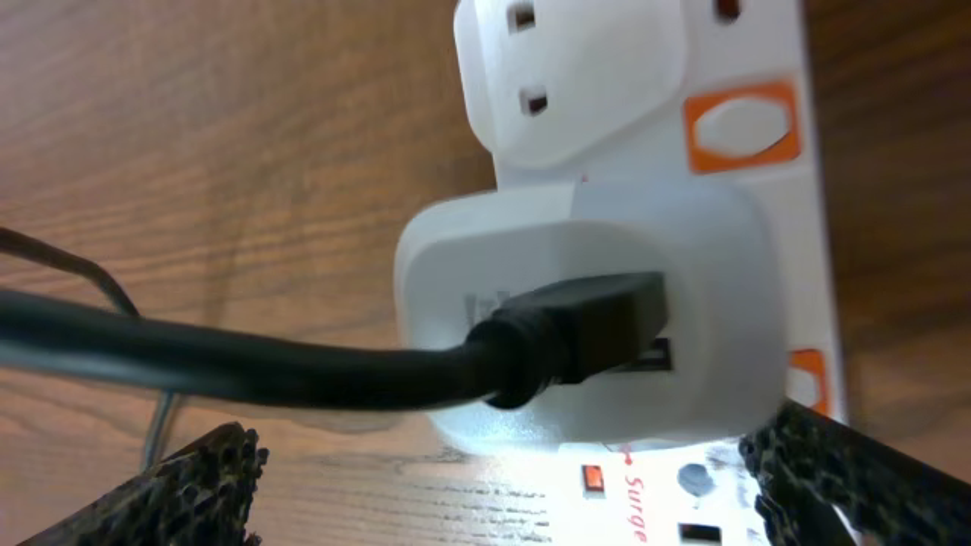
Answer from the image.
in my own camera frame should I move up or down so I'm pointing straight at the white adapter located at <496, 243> up
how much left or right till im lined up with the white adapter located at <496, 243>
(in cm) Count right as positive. +0.3
